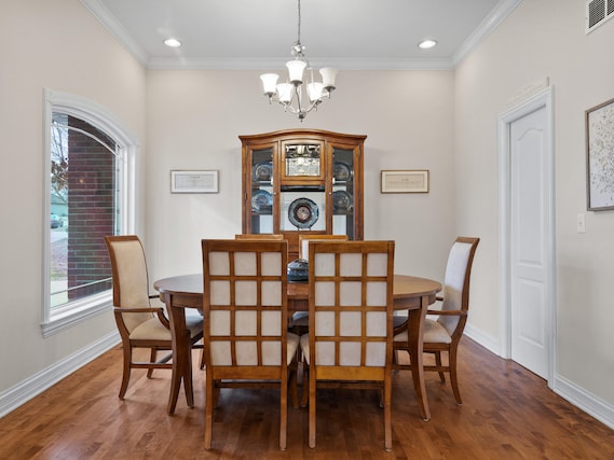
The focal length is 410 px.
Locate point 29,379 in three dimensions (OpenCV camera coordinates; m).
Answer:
(-1.69, 0.91, 2.46)

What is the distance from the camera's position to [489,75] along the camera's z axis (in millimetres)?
3592

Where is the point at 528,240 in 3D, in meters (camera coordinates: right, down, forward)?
(1.66, 0.08, 3.09)

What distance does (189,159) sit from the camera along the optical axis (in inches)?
172

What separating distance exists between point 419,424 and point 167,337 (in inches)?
57.5

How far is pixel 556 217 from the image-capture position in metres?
2.66

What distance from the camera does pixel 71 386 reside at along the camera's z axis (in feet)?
8.71

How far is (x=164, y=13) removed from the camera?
3352mm

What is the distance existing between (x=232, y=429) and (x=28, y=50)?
8.32 ft

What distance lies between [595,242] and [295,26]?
9.27 feet

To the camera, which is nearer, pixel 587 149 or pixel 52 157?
pixel 587 149

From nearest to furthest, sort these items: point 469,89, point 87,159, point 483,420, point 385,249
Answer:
point 385,249 < point 483,420 < point 87,159 < point 469,89

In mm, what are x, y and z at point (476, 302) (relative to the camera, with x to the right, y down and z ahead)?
(1600, 682, 3876)

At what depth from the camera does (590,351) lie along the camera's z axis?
7.63 feet

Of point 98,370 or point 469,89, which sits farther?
point 469,89

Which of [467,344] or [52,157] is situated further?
[467,344]

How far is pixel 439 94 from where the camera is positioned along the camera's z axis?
14.5ft

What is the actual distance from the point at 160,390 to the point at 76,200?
5.51 feet

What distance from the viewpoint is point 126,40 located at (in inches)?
148

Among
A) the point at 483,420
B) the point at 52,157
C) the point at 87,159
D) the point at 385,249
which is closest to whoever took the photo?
the point at 385,249

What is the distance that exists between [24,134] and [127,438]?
1870 mm

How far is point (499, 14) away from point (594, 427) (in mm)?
3016

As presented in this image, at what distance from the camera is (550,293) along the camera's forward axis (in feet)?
8.77
